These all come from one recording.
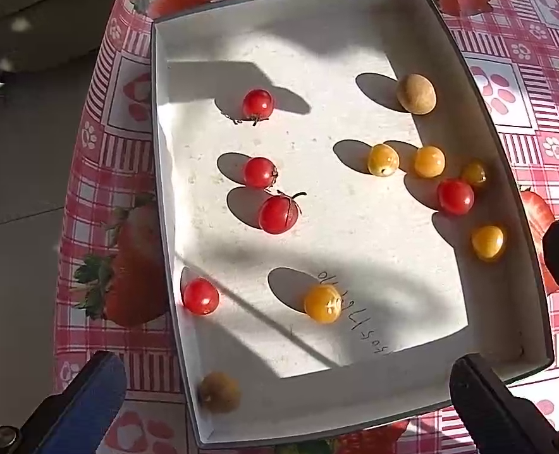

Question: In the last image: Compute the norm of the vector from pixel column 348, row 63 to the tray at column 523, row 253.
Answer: 7.1 inches or so.

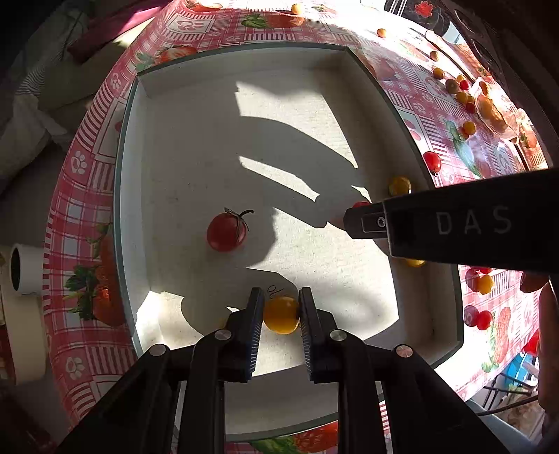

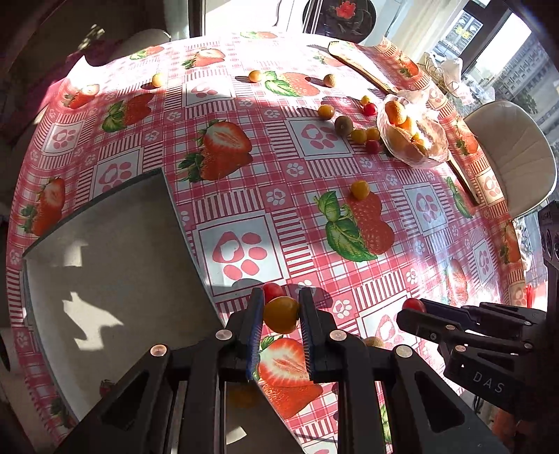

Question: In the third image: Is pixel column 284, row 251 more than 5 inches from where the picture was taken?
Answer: yes

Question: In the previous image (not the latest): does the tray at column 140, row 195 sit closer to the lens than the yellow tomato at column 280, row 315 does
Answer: no

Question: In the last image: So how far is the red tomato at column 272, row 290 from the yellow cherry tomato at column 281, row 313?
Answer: 2.3 inches or so.

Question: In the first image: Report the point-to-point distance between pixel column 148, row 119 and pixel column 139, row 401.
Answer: Around 7.9 inches.

